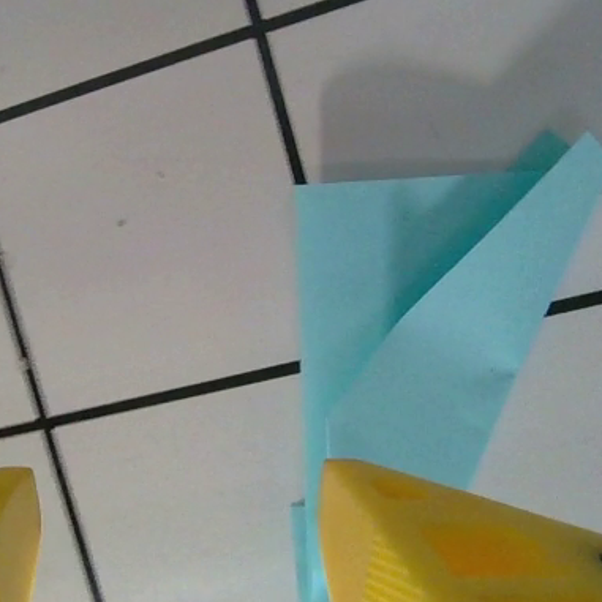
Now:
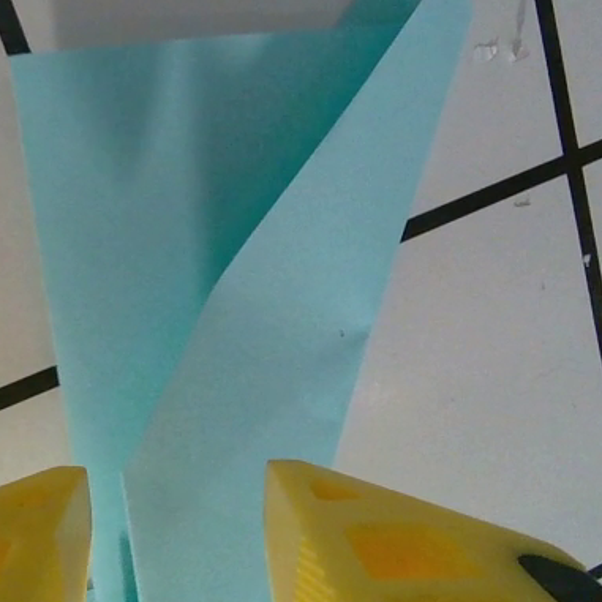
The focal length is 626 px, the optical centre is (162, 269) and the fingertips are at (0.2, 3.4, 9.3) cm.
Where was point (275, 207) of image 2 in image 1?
[441, 282]
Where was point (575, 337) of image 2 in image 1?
out of view
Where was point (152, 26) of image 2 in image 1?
[382, 167]
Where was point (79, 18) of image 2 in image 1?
[337, 162]
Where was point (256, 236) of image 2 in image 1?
[426, 298]
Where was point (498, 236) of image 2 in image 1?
out of view
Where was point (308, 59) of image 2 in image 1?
[483, 190]
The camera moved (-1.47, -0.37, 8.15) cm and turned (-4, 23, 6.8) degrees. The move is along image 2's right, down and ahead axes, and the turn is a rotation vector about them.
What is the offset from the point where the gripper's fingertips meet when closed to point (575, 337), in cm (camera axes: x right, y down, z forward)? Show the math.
Same point in image 1: out of view, so can't triangulate
Estimated depth ≈ 13.8 cm
Right of the camera = (x - centre x) * depth / focal length = (575 - 162) * 13.8 / 626 = 9.1 cm
Down from the camera = (y - centre y) * depth / focal length = (337 - 269) * 13.8 / 626 = 1.5 cm
From the fingertips = (right, down, depth) - fingertips = (9.1, 1.5, 13.8) - (0.2, 3.4, 9.3) = (8.9, -1.9, 4.5) cm
Between the fingers? no
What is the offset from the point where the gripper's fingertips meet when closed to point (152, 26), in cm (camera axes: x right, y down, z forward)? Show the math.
Same point in image 1: (382, 167)
Lens distortion: small
Without the rotation = (382, 167) rotated by (4, -23, -6.8) degrees = (108, 118)
Shift in y = 118 - 26 = 92 px
Pixels from centre = 118 - 269 = -151 px
Depth = (focal length * move down - pixels from centre * move ahead) / shift = (626 * (-0.37) - (-151) * 8.15) / 92 = (-231.62 - (-1230.65)) / 92 = 999.03 / 92 = 10.9 cm
Right of the camera = (x - centre x) * depth / focal length = (152 - 162) * 10.9 / 626 = -0.2 cm
Down from the camera = (y - centre y) * depth / focal length = (26 - 269) * 10.9 / 626 = -4.2 cm
From the fingertips = (right, down, depth) - fingertips = (-0.2, -4.2, 10.9) - (0.2, 3.4, 9.3) = (-0.4, -7.6, 1.6) cm
Between the fingers? no
